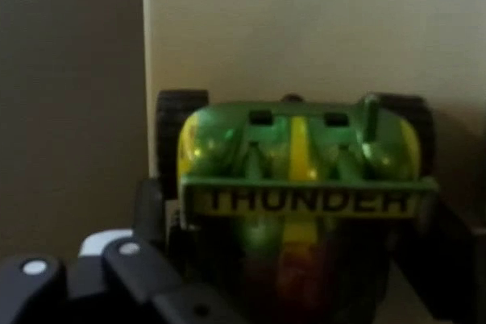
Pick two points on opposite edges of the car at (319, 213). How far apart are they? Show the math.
Actual span ≈ 5.3 cm
Endpoints: (176, 210), (427, 216)
Apparent span = √((427 − 176)² + (216 − 210)²) = 251 px
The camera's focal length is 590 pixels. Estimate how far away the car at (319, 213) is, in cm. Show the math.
Distance = focal length × actual span / apparent span = 590 × 5.3 / 251 = 12.5 cm
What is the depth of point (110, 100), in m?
0.385
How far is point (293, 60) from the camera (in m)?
0.156
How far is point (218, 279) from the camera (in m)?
0.135
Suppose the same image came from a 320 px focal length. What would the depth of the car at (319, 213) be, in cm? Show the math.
Distance = focal length × actual span / apparent span = 320 × 5.3 / 251 = 6.8 cm
